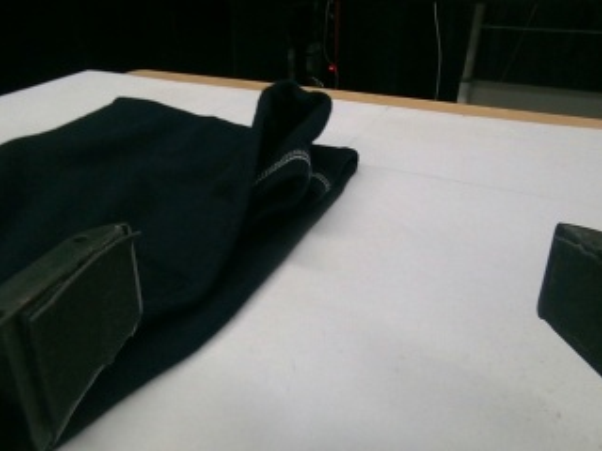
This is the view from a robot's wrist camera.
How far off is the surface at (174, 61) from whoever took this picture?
It's roughly 61.9 in from the lens.
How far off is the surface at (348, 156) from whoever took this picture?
It's roughly 12.3 in from the lens.
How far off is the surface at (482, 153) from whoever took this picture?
It's roughly 13.4 in from the lens.
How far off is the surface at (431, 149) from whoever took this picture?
It's roughly 13.8 in from the lens.
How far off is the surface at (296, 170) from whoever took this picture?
It's roughly 9.6 in from the lens.
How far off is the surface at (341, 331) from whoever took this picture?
It's roughly 7.6 in from the lens.
